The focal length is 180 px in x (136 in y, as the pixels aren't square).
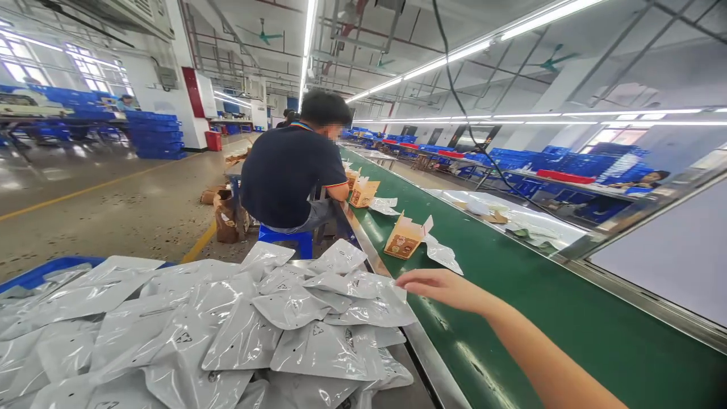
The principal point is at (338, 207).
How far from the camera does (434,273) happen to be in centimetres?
28.3

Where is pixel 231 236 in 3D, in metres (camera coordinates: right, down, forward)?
(-0.852, 0.309, 1.433)

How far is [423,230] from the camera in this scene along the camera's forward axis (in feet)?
1.571

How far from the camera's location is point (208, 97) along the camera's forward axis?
148.83 inches

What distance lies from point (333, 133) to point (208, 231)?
162.1 cm

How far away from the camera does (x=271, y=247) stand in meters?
0.463

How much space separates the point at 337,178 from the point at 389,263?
0.504 metres

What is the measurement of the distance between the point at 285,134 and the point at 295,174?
0.688 feet

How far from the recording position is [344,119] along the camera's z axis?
2.467ft

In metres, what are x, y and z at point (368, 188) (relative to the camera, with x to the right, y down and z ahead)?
(0.126, -0.103, 0.747)

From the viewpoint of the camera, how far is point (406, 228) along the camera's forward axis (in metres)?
0.480

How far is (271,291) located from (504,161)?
641.3 centimetres

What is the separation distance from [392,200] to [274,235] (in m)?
0.657

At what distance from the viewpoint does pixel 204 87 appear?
134.59 inches

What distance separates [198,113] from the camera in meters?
4.037

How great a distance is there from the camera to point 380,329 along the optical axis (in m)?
0.291

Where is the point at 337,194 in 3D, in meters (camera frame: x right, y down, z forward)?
(-0.005, -0.079, 0.825)

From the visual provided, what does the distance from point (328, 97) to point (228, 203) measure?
3.546ft
